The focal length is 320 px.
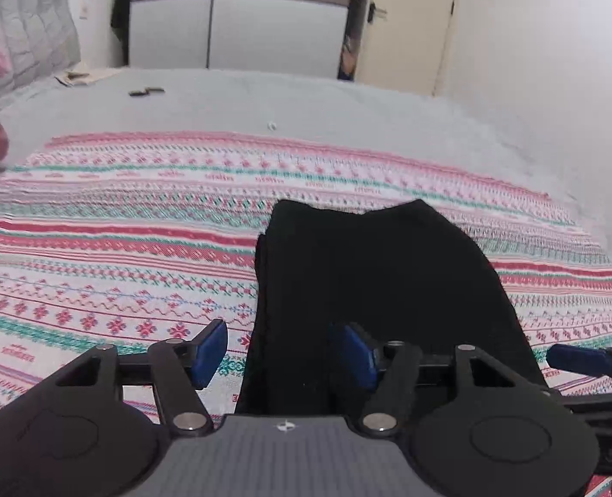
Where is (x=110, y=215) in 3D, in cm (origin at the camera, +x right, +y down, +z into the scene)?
(-23.1, -4.0, 32.9)

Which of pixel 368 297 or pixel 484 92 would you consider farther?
pixel 484 92

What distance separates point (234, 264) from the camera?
0.296 metres

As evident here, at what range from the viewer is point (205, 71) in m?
1.192

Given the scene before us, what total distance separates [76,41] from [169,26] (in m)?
0.723

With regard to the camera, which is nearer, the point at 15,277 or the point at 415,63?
the point at 15,277

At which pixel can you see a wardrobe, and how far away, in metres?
(252, 15), 1.586 metres

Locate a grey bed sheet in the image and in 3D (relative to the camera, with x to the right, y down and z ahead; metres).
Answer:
(295, 101), at (-0.025, -0.412, 0.837)

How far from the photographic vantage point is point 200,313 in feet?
0.802

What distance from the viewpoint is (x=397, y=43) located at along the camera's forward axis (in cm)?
206.9

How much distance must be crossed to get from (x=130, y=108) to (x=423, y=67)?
2.360m

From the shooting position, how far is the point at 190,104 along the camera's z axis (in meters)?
0.728

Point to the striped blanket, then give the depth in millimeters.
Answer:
(101, 239), 290 millimeters

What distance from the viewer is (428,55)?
6.989 ft

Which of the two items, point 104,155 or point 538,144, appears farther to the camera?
point 538,144

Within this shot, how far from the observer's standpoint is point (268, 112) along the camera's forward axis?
72.3 cm

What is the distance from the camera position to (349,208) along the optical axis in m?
0.413

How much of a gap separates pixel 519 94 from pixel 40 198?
2181 mm

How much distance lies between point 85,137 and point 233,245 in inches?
19.17

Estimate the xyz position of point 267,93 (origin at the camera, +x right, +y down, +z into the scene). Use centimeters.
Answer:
(-11.1, -47.1, 89.0)
